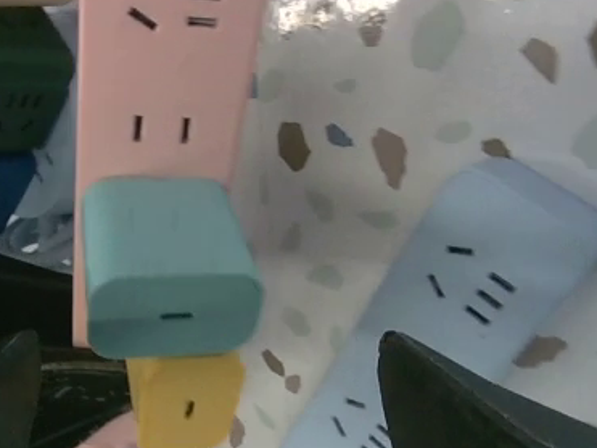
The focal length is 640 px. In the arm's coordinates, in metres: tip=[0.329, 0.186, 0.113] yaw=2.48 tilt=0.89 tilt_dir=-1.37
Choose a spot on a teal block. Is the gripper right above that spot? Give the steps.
Teal block: pixel (174, 287)
Going straight down, the gripper lands at: (226, 336)
Error right in the picture ≈ -0.005 m
Error up in the picture ≈ 0.014 m
Picture right, in the arm's axes = (cos(yaw), sin(yaw)) = (cos(2.48), sin(2.48)) = (-0.789, 0.614)
Picture up, in the arm's axes = (-sin(yaw), cos(yaw)) = (-0.614, -0.789)
Move = error right × picture right + error up × picture up = -0.005 × (-0.789, 0.614) + 0.014 × (-0.614, -0.789) = (-0.005, -0.014) m
Target = tip + move = (0.329, 0.186) + (-0.005, -0.014) = (0.324, 0.172) m
Distance to move = √((-0.005)² + (-0.014)²) = 0.015 m
Lined up (within 0.02 m)? 0.015 < 0.02, so yes
